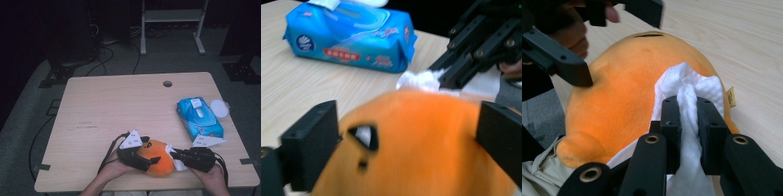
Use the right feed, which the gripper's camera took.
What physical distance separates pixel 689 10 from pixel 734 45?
0.545ft

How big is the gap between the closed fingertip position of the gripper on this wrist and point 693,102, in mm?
16

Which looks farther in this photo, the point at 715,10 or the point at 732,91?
the point at 715,10

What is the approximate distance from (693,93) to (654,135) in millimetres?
46

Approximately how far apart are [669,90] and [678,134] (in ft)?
0.143

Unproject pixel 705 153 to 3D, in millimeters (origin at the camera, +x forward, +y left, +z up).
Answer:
(74, -23, -24)

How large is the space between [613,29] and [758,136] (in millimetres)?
376

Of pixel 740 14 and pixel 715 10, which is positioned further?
pixel 715 10

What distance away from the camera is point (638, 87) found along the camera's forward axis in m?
0.124

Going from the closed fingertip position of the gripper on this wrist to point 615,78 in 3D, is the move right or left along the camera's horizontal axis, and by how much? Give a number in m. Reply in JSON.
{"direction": "left", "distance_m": 0.047}

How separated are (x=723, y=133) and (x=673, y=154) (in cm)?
2.3

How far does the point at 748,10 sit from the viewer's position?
0.301 meters

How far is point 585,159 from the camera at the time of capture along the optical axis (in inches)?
3.99

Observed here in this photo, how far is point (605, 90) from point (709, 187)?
9.8 centimetres

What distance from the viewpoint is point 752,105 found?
18.1 cm

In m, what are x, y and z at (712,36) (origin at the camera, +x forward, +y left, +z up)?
(0.281, -0.098, 0.099)

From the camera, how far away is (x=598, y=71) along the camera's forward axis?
0.495ft

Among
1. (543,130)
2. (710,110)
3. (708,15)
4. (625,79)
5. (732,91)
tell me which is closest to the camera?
(710,110)

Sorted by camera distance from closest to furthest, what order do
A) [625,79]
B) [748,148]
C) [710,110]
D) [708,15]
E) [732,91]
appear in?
[748,148], [710,110], [625,79], [732,91], [708,15]

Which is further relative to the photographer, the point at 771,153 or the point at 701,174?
the point at 771,153

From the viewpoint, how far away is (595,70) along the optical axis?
0.153 metres

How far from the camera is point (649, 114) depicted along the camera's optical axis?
0.119 metres

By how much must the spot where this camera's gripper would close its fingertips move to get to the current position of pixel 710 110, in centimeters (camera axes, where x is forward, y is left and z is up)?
(-2.7, -1.0, 0.0)

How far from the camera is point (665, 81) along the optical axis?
4.49 inches

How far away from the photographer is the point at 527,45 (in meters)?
0.115

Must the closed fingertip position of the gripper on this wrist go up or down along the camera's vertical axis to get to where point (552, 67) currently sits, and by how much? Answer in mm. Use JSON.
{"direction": "up", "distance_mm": 25}

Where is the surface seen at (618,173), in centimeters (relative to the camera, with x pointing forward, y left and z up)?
(6.4, 1.2, -2.7)
